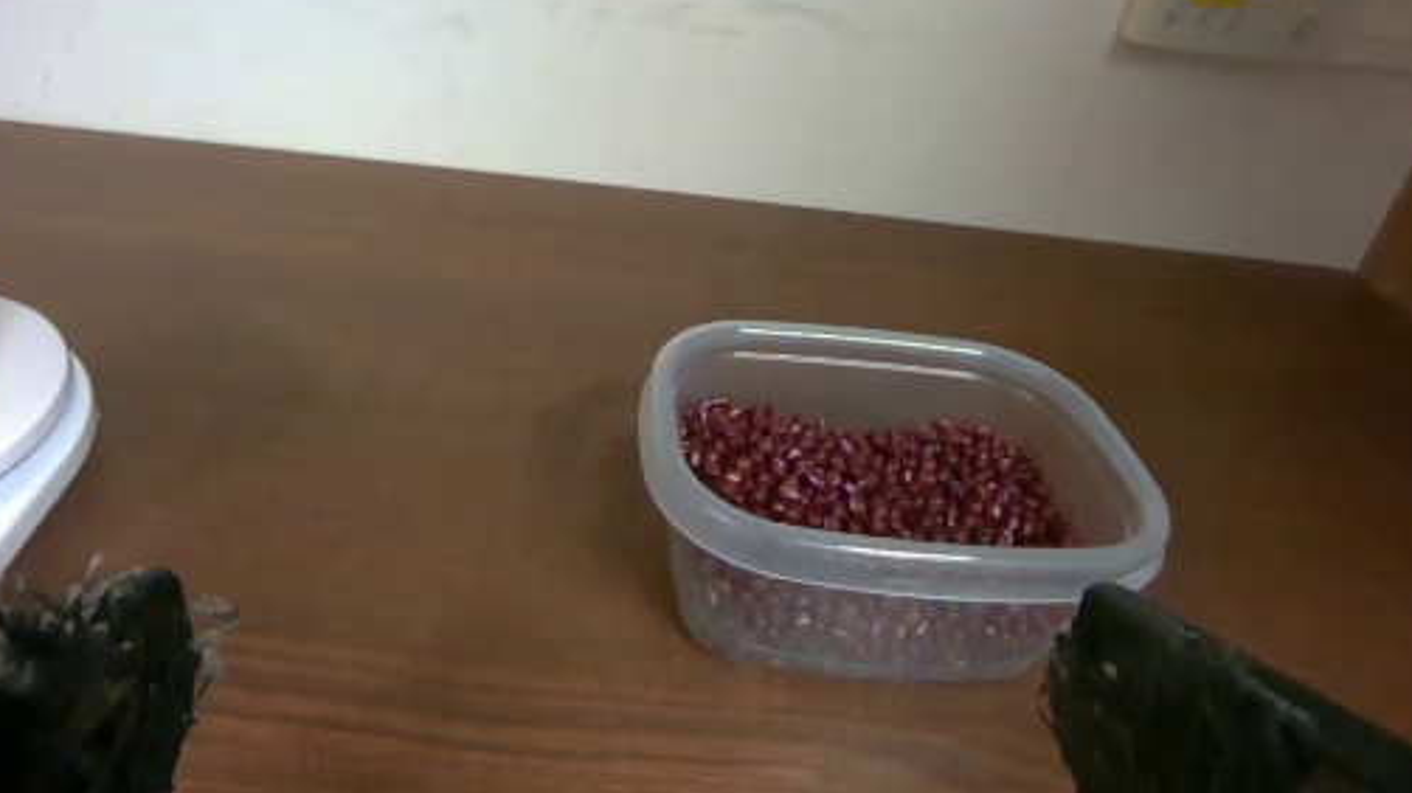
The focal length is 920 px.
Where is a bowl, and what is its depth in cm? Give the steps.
Location: (817, 600)
Opposite edges: (648, 488), (1167, 525)
Size in pixels = √((1167 − 648)² + (525 − 488)²) = 520 px
Physical size ≈ 15.5 cm
Distance = focal length × physical size ÷ size in pixels = 920 × 15.5 ÷ 520 = 27.4 cm
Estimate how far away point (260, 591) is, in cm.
29.9
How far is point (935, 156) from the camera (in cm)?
62.2
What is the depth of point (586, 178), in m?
0.625
